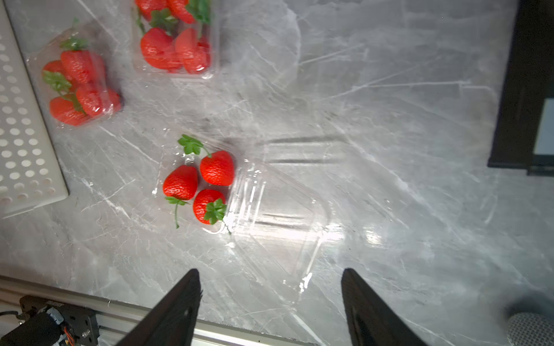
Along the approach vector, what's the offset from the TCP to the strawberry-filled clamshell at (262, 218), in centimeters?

Around 13.1 centimeters to go.

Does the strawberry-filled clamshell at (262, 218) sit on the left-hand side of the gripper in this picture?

yep

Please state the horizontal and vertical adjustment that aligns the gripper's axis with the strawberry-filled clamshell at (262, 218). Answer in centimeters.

You'd move 1.3 centimeters left and 7.3 centimeters down.

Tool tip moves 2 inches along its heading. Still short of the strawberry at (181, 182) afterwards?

yep

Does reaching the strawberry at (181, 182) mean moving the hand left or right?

left

